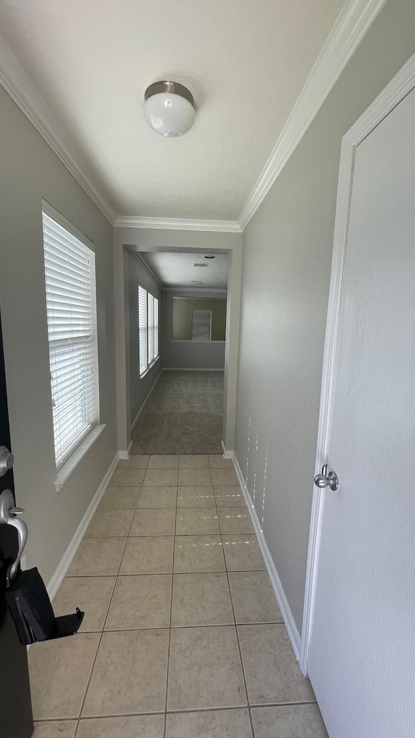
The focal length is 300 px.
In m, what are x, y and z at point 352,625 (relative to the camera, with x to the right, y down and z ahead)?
(0.44, 0.77, 0.91)

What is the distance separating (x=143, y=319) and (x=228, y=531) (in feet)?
12.6

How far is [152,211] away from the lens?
8.88 ft

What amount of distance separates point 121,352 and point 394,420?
2706 millimetres

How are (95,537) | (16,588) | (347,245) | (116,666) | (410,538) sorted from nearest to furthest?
(410,538) < (16,588) < (347,245) < (116,666) < (95,537)

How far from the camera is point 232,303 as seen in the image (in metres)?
3.07

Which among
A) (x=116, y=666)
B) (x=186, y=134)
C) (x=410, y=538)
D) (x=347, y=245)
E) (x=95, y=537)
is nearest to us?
(x=410, y=538)

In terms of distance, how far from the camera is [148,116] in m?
1.28

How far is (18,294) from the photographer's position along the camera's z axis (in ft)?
4.19

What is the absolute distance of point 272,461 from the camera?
1800 millimetres

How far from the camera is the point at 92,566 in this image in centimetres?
182

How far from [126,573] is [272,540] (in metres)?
0.88

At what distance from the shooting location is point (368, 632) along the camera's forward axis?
0.83 meters

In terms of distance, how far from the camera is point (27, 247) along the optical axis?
1329 millimetres

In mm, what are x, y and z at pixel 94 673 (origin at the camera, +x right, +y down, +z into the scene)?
(-472, 1274, 1271)

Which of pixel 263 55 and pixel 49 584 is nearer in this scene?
pixel 263 55

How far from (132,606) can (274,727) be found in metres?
0.79

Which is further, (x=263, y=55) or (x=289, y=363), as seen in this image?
(x=289, y=363)

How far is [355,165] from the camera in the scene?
93cm

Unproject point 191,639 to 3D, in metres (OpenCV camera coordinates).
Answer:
(-0.07, 1.26, 1.41)

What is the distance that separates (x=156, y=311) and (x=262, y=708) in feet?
22.1

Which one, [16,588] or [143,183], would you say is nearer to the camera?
[16,588]

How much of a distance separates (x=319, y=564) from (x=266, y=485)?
798mm
